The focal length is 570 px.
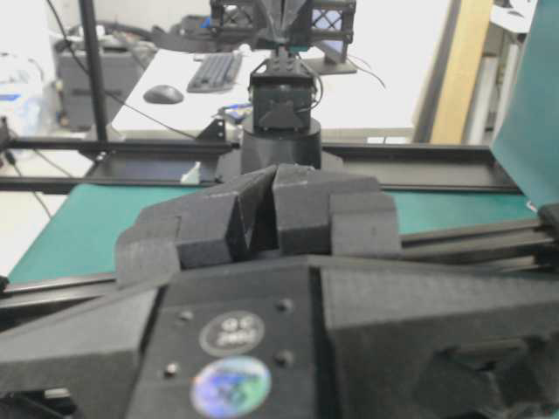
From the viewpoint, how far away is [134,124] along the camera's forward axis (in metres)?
1.008

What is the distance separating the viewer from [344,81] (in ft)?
4.531

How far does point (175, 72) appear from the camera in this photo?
129.0cm

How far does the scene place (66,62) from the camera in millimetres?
2336

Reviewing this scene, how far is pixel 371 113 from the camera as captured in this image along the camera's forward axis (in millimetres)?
1209

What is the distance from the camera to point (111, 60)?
6.946ft

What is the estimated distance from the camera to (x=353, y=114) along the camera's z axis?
118.8 centimetres

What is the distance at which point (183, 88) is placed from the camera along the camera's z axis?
119.9 centimetres
